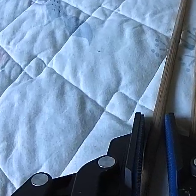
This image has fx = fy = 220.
Query: At what distance from the camera does the quilt at (29, 34) appear?
Result: 19cm.
Query: I'd like to know the distance between pixel (194, 155) and the quilt at (29, 34).
Result: 17cm.
Query: what's the gap in depth from pixel (194, 155) to pixel (8, 96)
Result: 7cm.
Query: Could you estimate how far pixel (75, 80) is from the camera?
Result: 15cm.
Query: Is pixel (8, 122) farther from the camera than pixel (83, 48), or is it the other way around?
Result: Pixel (83, 48).
Query: What's the depth to pixel (120, 74)?
Result: 15cm.
